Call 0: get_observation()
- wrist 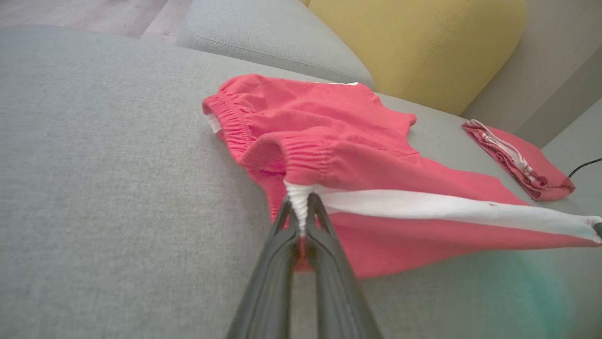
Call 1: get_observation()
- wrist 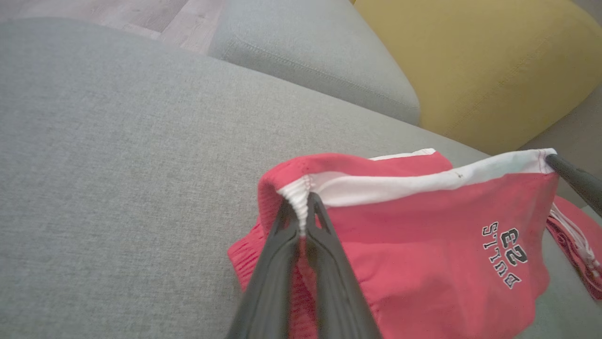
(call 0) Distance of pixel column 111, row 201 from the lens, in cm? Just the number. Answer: 14.9
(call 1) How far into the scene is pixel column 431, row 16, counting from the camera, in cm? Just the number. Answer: 72.8
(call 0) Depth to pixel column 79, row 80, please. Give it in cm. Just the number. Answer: 21.8
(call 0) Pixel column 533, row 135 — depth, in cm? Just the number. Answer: 68.6
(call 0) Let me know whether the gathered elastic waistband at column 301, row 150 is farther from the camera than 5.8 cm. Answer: yes
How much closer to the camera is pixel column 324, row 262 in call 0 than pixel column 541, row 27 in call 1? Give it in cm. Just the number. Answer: 38.8
